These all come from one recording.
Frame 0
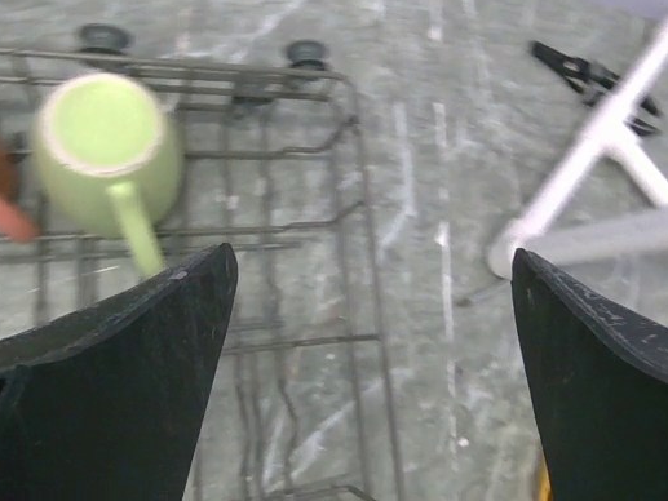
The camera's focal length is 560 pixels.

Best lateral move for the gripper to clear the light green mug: right.
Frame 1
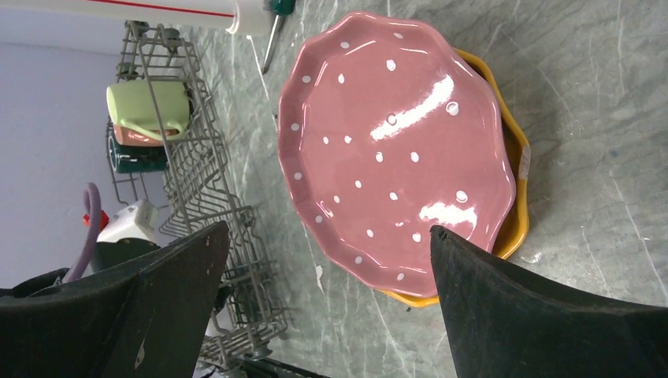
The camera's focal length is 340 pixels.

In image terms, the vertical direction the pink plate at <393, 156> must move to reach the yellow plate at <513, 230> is down.
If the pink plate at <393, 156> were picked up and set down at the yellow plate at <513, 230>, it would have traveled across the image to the right.
